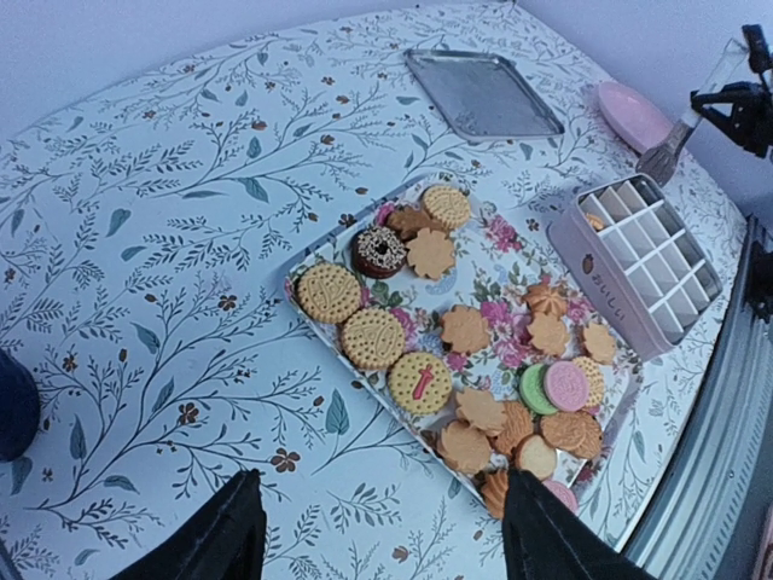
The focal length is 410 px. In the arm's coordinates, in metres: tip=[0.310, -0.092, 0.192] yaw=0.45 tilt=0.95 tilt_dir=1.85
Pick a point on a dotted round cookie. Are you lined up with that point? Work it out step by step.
Dotted round cookie: pixel (419, 377)
Going straight down, the gripper lands at: (321, 487)
Offset right in the image ≈ 0.070 m
Offset up in the image ≈ 0.082 m
Image right, in the arm's axes = (cos(yaw), sin(yaw)) = (cos(0.45), sin(0.45)) = (0.900, 0.435)
Image up, in the arm's axes = (-sin(yaw), cos(yaw)) = (-0.435, 0.900)
Move = offset right × image right + offset up × image up = 0.070 × (0.900, 0.435) + 0.082 × (-0.435, 0.900) = (0.027, 0.104) m
Target = tip + move = (0.310, -0.092) + (0.027, 0.104) = (0.337, 0.012) m
Length of the move = √(0.027² + 0.104²) = 0.107 m
Lined up (within 0.02 m)? 0.107 ≥ 0.02, so no
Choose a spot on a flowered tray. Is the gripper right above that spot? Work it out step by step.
Flowered tray: pixel (498, 265)
Going straight down, the gripper lands at: (321, 487)
Offset right in the image ≈ 0.154 m
Offset up in the image ≈ 0.193 m
Image right, in the arm's axes = (cos(yaw), sin(yaw)) = (cos(0.45), sin(0.45)) = (0.900, 0.435)
Image up, in the arm's axes = (-sin(yaw), cos(yaw)) = (-0.435, 0.900)
Move = offset right × image right + offset up × image up = 0.154 × (0.900, 0.435) + 0.193 × (-0.435, 0.900) = (0.055, 0.241) m
Target = tip + move = (0.310, -0.092) + (0.055, 0.241) = (0.365, 0.149) m
Length of the move = √(0.055² + 0.241²) = 0.247 m
Lined up (within 0.02 m)? 0.247 ≥ 0.02, so no
